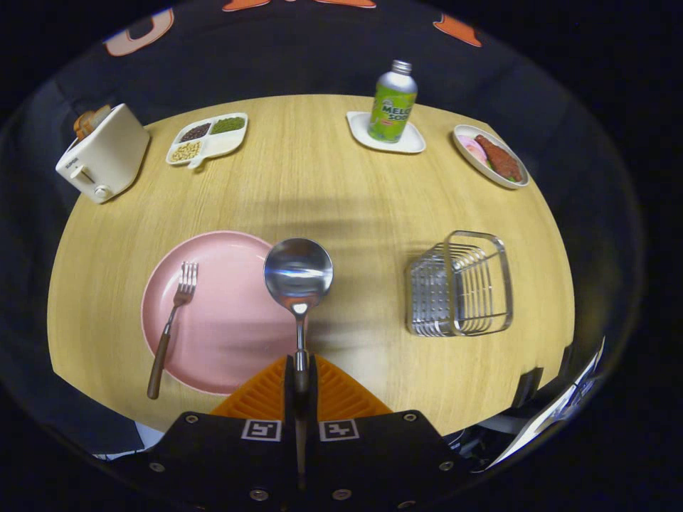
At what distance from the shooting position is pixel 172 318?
0.206 meters

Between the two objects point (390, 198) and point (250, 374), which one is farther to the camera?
point (390, 198)

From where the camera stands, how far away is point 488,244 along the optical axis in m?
0.314

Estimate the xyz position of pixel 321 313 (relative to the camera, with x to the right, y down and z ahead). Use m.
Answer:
(-0.021, 0.075, 0.254)

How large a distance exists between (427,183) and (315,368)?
34.2 cm

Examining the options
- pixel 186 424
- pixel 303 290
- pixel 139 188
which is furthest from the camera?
pixel 139 188

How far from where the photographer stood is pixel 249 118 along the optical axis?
0.384m

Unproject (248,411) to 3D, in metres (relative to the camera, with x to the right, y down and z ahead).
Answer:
(-0.035, 0.075, 0.071)

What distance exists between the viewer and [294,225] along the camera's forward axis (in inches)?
11.56

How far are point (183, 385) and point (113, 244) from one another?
0.294 m

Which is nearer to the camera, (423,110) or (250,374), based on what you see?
(250,374)

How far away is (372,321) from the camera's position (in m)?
0.257

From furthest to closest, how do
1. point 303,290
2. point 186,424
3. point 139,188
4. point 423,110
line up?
point 423,110
point 139,188
point 303,290
point 186,424

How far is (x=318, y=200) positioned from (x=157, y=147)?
16.14 inches

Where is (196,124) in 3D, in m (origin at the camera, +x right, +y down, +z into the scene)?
(-0.294, -0.340, 0.355)

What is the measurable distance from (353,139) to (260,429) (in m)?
0.443

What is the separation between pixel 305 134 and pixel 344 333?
1.240 ft

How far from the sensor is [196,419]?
51mm

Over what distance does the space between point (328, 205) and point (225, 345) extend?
0.795ft

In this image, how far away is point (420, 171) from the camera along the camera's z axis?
13.82 inches

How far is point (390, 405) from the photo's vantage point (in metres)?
0.219

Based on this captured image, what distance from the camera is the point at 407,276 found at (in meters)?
0.273

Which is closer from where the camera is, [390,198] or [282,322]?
[282,322]
